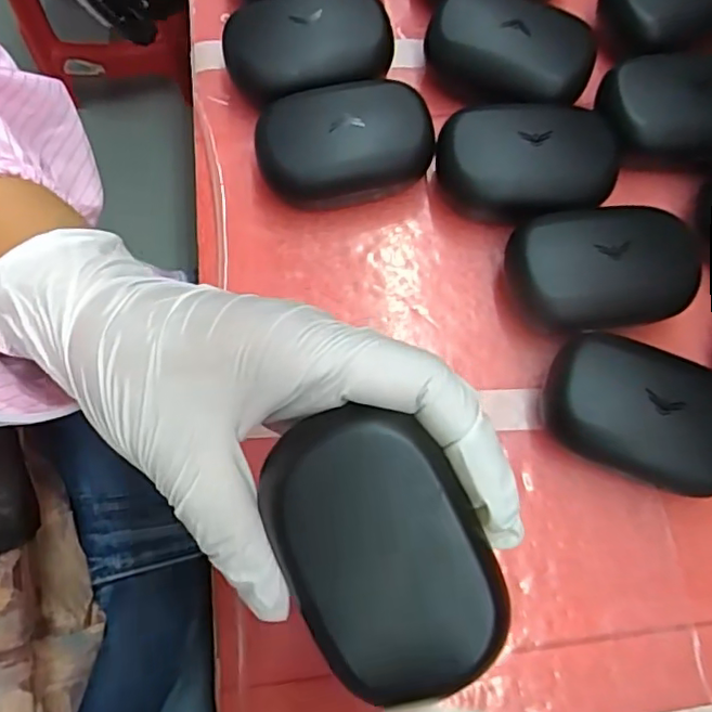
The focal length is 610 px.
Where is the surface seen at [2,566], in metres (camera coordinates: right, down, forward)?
(-0.104, 0.062, 0.179)

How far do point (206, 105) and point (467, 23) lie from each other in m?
0.143

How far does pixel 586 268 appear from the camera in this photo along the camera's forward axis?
0.271m

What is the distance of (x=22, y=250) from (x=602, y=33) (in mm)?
310

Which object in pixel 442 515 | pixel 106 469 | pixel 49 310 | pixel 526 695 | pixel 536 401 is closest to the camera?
pixel 442 515

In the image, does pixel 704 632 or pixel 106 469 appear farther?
pixel 106 469

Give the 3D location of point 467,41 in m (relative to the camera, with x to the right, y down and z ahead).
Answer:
(0.056, -0.158, 0.307)

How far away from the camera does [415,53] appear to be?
0.345m

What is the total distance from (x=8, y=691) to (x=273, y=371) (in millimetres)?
124

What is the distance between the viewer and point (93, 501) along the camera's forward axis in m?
0.306

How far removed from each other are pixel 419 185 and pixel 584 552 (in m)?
0.195

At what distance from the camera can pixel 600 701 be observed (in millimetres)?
250

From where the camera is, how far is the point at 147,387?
17.0cm

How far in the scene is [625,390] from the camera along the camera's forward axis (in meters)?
0.251

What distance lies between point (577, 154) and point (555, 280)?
0.065 m

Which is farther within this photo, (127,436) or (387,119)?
(387,119)

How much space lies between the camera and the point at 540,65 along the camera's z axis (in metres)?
0.299

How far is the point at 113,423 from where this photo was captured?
173 mm

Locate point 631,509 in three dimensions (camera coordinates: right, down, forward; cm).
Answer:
(12.4, 6.9, 27.3)

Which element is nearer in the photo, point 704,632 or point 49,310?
point 49,310

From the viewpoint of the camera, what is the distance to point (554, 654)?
0.255 metres

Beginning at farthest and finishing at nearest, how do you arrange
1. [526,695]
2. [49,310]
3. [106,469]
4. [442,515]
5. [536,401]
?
1. [106,469]
2. [536,401]
3. [526,695]
4. [49,310]
5. [442,515]

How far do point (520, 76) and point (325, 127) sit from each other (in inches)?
4.04
